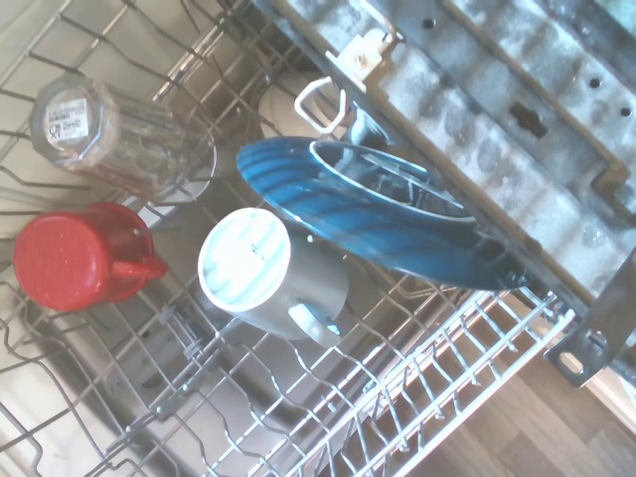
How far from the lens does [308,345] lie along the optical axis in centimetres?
52.9

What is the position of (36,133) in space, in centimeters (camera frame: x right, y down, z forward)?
(-19.9, -7.4, 41.2)

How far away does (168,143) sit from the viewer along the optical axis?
1.556 ft

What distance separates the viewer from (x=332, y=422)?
541mm

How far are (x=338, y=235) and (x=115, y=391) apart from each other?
1.243 ft

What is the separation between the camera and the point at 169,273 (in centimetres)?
55.2

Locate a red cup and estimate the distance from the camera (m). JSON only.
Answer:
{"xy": [74, 256], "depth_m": 0.467}

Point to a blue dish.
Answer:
(368, 213)

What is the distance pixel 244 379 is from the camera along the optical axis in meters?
0.545

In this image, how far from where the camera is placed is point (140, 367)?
1.921 ft

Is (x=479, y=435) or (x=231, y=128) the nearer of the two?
(x=231, y=128)

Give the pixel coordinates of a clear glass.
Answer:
(109, 134)

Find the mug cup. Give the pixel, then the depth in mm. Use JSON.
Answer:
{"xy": [263, 277], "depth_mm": 407}

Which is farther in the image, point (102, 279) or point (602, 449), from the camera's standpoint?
point (602, 449)

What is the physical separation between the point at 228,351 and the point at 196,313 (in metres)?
0.045

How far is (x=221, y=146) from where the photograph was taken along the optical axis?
1.799ft

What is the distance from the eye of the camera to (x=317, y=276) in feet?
1.402

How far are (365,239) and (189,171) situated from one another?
0.248 metres

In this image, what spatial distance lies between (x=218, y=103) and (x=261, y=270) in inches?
8.51

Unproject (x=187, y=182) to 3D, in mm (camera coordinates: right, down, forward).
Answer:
(-121, -52, 517)
